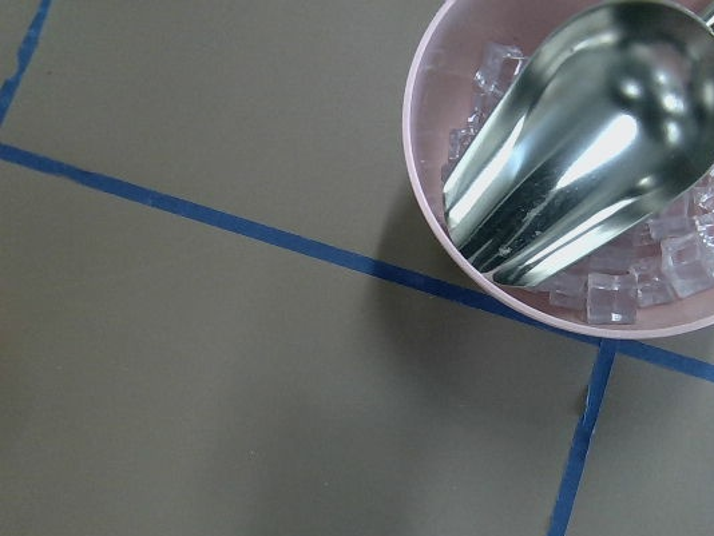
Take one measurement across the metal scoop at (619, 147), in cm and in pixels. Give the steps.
Actual span ≈ 9.8 cm
Endpoints: (543, 45), (663, 205)
Span in pixels = √((663 − 543)² + (205 − 45)²) = 200 px
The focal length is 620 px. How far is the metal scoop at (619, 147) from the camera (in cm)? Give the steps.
Depth = focal length × actual span / span in pixels = 620 × 9.8 / 200 = 30.4 cm
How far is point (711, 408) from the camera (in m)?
0.361
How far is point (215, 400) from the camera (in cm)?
36.1
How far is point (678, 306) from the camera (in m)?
0.317
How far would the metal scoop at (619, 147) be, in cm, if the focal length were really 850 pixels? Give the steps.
Depth = focal length × actual span / span in pixels = 850 × 9.8 / 200 = 41.6 cm
